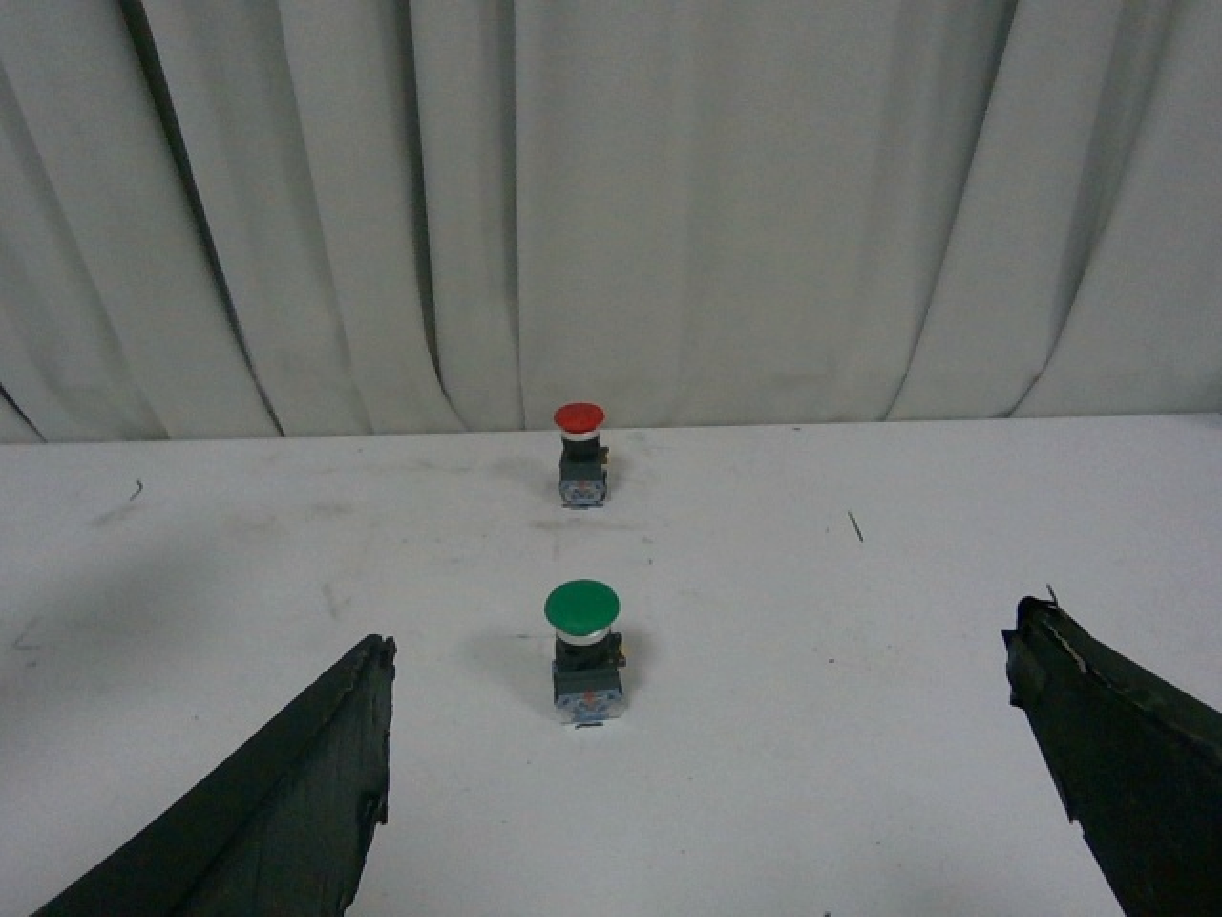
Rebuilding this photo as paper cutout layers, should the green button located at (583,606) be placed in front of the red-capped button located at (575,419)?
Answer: yes
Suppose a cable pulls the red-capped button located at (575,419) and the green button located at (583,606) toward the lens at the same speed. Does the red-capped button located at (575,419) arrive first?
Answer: no
